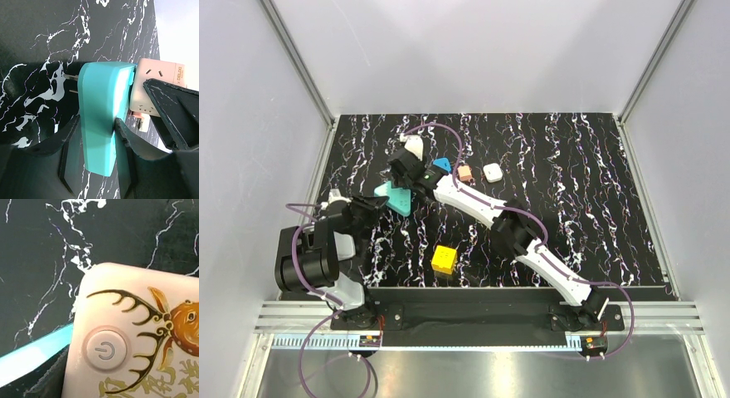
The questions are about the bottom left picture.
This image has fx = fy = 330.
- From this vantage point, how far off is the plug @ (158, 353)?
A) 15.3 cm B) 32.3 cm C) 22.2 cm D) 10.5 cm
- D)
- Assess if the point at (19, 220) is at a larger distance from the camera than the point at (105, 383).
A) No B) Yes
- B)
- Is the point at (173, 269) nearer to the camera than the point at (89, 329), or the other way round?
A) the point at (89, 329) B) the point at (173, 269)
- A)
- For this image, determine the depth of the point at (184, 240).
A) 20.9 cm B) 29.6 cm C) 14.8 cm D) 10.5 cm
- A)
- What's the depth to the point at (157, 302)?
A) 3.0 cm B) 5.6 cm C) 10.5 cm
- C)
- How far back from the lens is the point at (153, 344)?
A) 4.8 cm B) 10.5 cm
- B)
